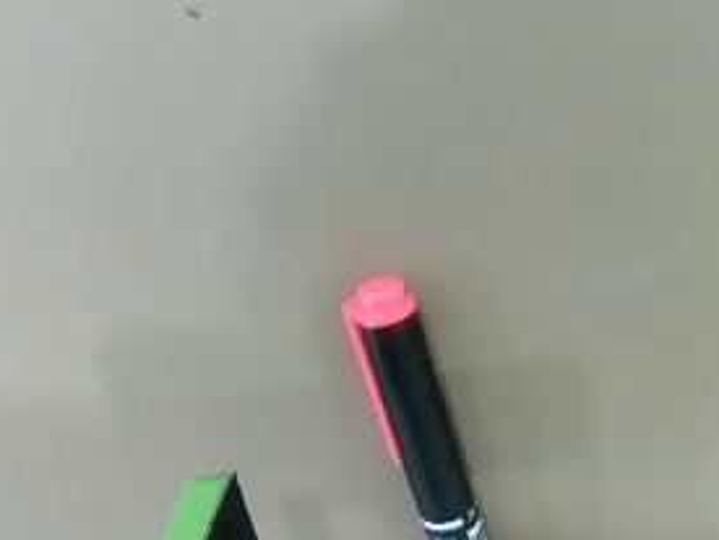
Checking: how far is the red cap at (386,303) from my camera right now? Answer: 15.9 centimeters
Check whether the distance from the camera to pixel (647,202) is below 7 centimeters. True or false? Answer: False
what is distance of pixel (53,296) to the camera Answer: 17.6 centimeters
